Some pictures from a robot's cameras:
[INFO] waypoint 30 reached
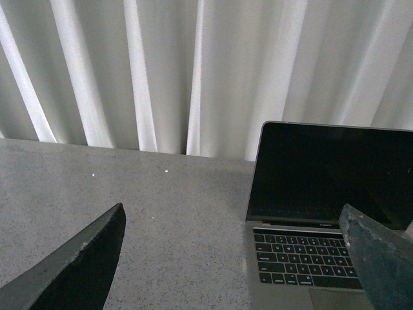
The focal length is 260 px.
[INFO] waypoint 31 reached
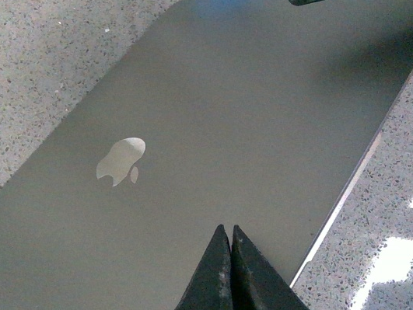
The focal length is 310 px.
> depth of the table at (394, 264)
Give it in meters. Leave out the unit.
0.232
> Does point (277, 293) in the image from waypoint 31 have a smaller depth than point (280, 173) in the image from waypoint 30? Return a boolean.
true
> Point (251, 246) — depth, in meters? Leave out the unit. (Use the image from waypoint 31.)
0.084
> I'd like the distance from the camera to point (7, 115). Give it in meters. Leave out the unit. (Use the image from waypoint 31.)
0.254
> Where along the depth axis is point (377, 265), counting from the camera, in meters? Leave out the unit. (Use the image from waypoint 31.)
0.231
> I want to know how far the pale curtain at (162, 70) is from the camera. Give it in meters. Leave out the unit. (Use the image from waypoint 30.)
0.557
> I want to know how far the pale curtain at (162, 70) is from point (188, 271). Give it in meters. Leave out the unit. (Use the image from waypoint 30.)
0.405
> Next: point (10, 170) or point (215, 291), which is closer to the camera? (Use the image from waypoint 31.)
point (215, 291)
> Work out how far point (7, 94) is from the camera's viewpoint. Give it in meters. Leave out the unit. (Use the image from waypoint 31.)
0.260
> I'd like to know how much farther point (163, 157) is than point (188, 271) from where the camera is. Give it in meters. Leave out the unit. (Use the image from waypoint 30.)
0.277
